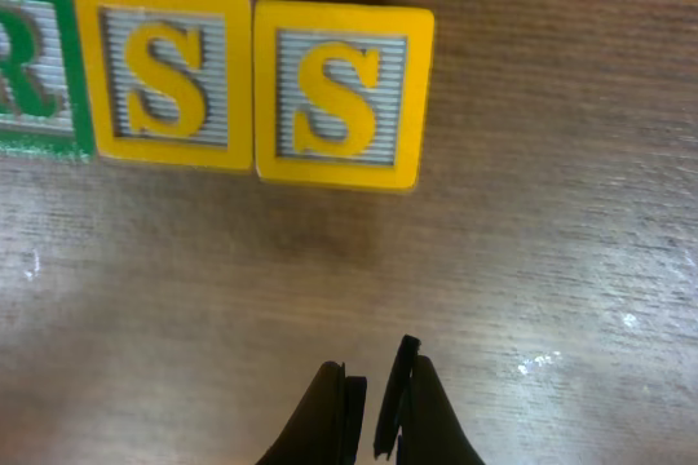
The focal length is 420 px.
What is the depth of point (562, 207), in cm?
10.7
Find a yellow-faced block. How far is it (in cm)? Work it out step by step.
Location: (341, 53)
Edge pixels: (254, 89), (426, 100)
Size in the image = √((426 - 254)² + (100 - 89)²) = 172 px
Real size ≈ 3.1 cm
Distance = focal length × real size / size in the image = 420 × 3.1 / 172 = 7.6 cm
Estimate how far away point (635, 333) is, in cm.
11.8
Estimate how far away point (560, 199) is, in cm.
10.7
